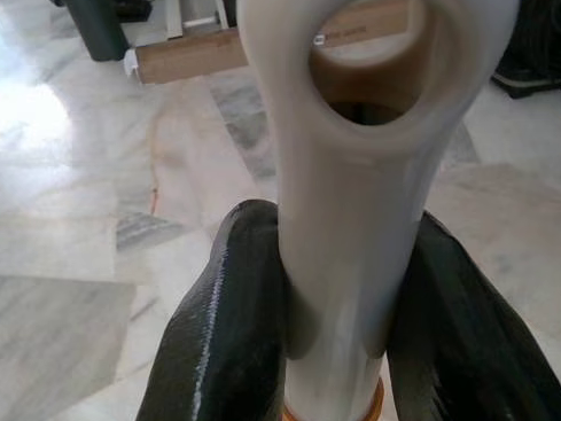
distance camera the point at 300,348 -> 8.4 centimetres or so.
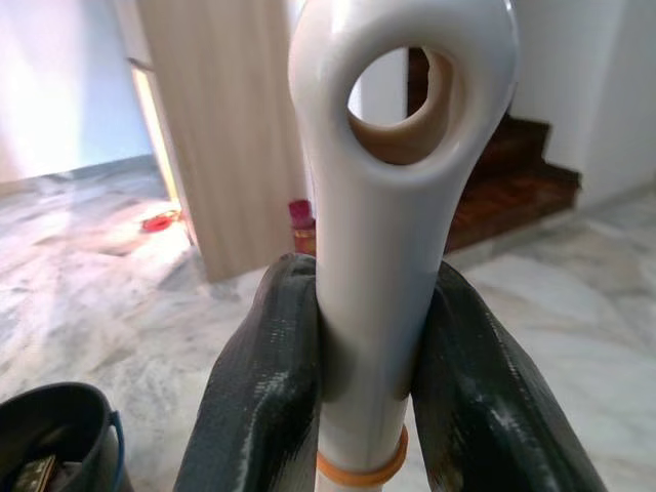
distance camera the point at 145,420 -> 102.1 centimetres or so.
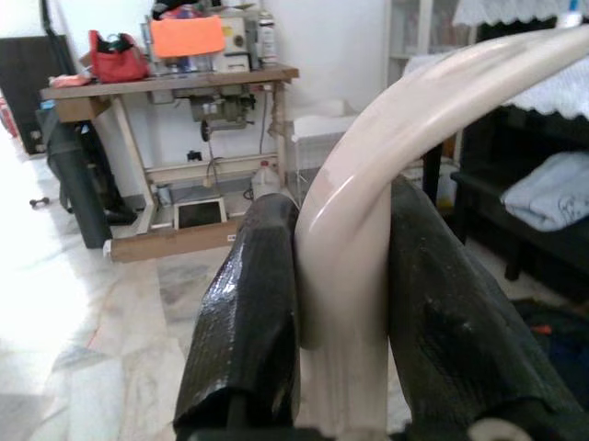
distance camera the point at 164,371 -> 104.4 centimetres or so.
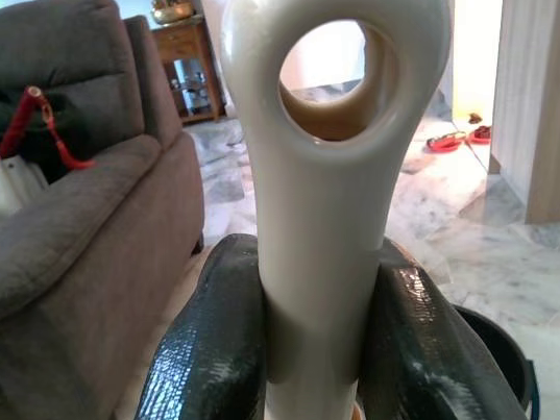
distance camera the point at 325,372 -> 7.8 centimetres or so.
